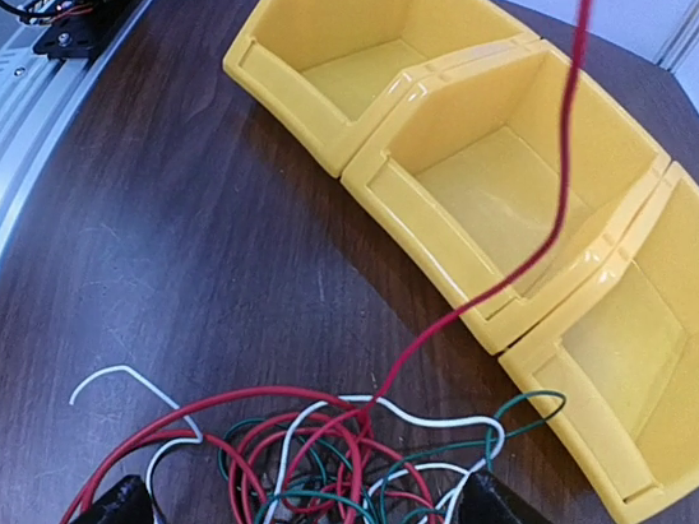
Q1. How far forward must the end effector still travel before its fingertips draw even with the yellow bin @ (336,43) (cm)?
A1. 27.5 centimeters

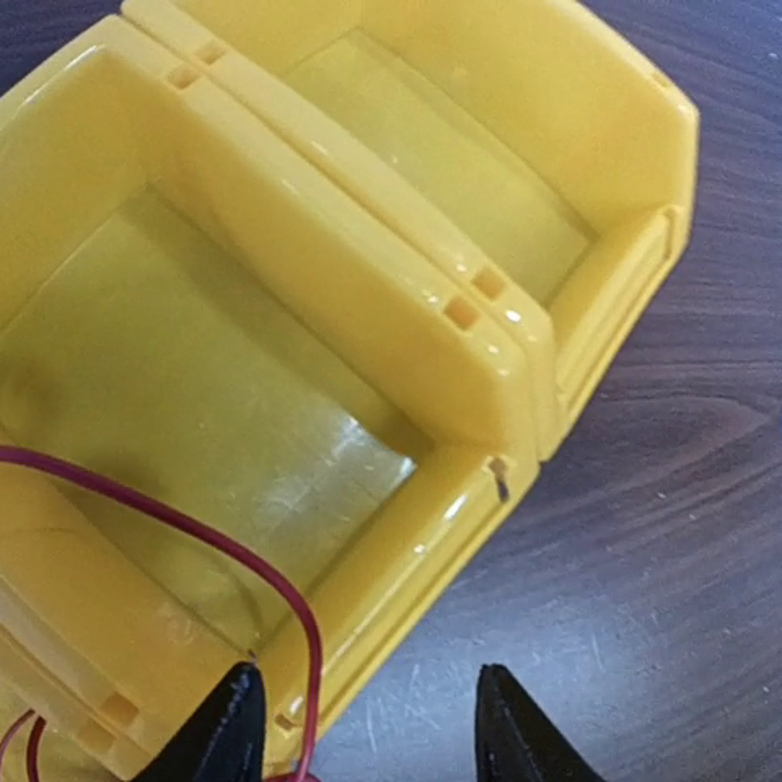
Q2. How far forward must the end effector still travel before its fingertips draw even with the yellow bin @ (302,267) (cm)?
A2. 8.7 centimeters

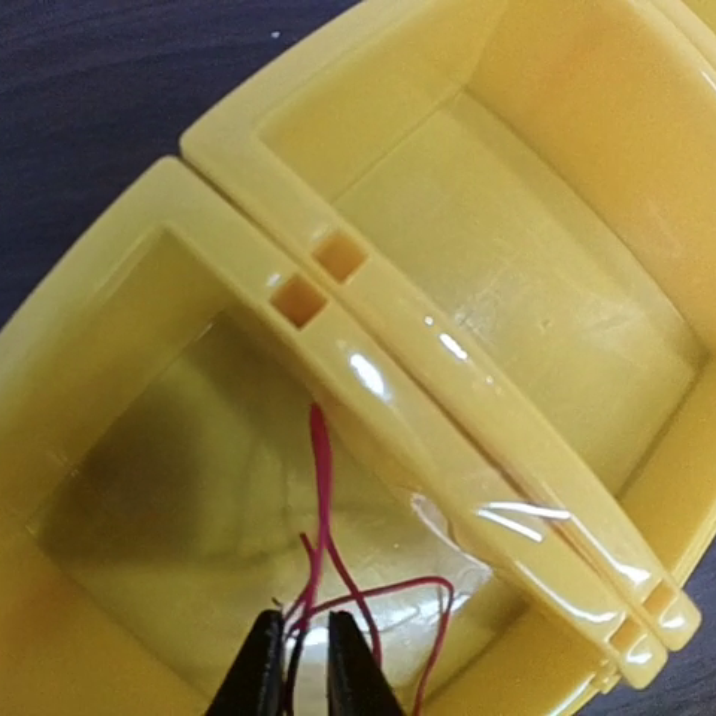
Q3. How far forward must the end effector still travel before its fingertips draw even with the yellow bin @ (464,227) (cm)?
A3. 9.9 centimeters

